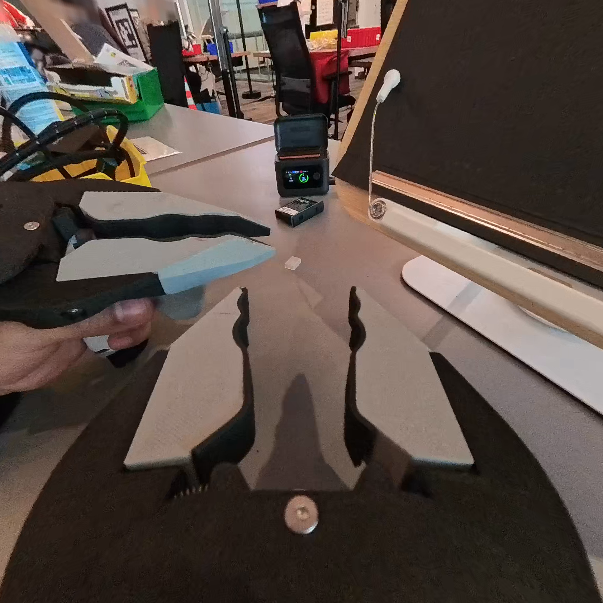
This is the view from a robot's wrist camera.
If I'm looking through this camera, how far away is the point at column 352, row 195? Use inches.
8.9 inches
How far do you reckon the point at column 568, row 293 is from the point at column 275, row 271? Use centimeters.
23.1 centimeters
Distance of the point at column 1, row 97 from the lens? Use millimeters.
1003 millimeters
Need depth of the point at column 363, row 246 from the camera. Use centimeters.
32.7 centimeters
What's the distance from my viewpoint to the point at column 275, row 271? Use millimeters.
303 millimeters
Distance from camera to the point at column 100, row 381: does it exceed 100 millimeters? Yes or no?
Yes
